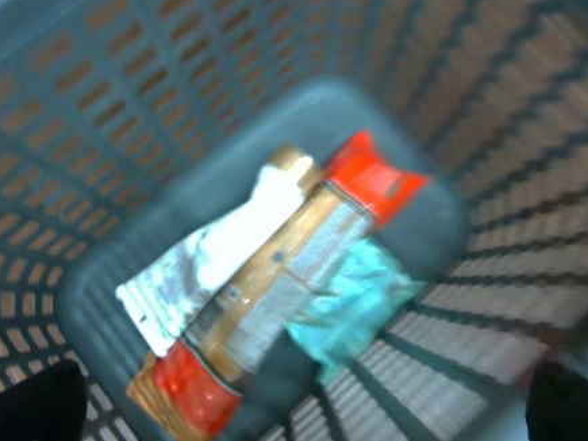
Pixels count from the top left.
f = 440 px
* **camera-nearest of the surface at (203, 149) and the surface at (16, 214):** the surface at (16, 214)
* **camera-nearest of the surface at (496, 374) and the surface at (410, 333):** the surface at (496, 374)
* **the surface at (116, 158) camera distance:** 334 mm
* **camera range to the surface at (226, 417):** 355 mm
